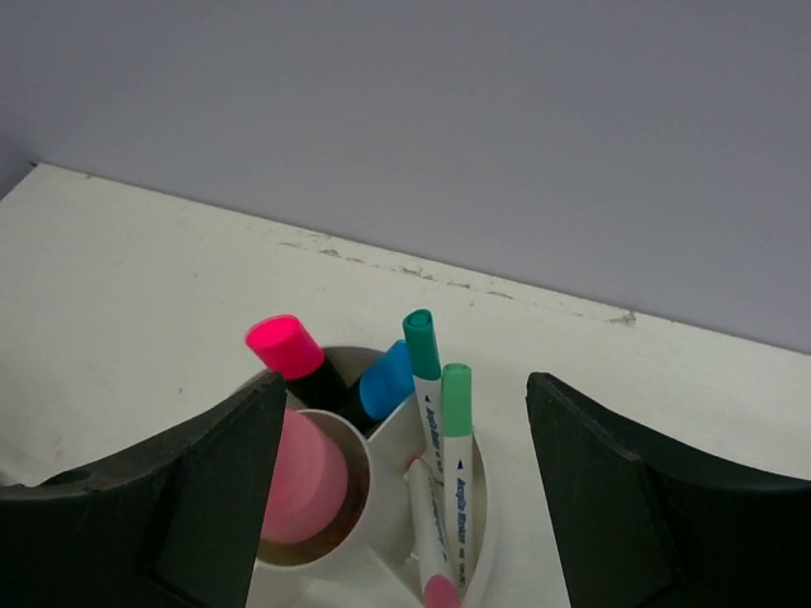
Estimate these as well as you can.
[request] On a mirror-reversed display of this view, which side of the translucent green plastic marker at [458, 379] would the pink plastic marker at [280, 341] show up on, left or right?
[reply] right
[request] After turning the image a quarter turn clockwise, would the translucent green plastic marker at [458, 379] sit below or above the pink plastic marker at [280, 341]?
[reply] below
